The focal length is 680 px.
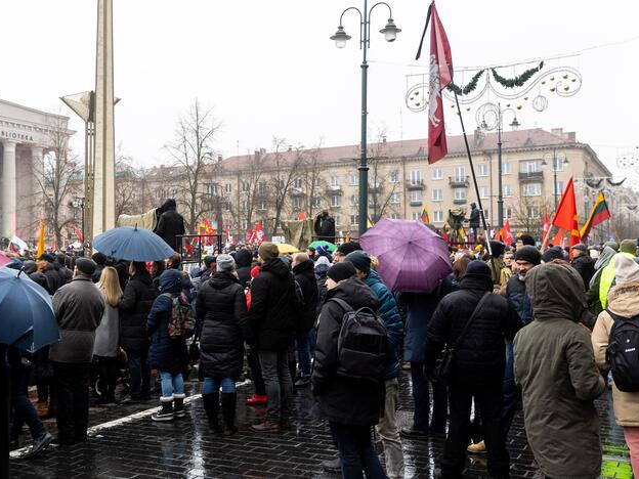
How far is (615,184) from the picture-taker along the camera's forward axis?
3728 cm

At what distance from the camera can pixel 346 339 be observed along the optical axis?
4.79 metres

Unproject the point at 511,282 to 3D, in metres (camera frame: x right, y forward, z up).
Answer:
(2.19, 7.78, -0.50)

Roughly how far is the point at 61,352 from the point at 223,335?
5.87 ft

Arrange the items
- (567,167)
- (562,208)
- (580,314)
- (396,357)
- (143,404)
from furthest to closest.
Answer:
(567,167) → (562,208) → (143,404) → (396,357) → (580,314)

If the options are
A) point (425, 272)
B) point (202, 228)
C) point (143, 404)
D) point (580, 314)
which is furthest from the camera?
point (202, 228)

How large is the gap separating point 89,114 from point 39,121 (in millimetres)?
63419

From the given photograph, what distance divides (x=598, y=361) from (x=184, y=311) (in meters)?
5.06

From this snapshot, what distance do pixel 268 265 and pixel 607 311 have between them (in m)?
4.04

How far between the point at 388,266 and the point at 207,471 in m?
2.86

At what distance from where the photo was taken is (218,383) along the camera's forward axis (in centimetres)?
797

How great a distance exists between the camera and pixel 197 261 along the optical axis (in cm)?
1581

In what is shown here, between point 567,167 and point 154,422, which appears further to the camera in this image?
point 567,167

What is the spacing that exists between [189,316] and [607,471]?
4.95 meters

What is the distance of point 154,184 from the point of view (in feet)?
237

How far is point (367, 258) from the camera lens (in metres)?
6.12

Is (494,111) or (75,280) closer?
(75,280)

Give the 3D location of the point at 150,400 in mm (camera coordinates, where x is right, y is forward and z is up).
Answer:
(-2423, 9627, -2305)

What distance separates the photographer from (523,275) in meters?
7.43

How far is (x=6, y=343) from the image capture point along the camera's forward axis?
4581 mm

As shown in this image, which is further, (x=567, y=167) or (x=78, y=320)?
(x=567, y=167)

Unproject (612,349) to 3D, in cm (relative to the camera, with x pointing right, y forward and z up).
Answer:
(213, 497, -80)

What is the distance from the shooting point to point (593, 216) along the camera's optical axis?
1719 cm
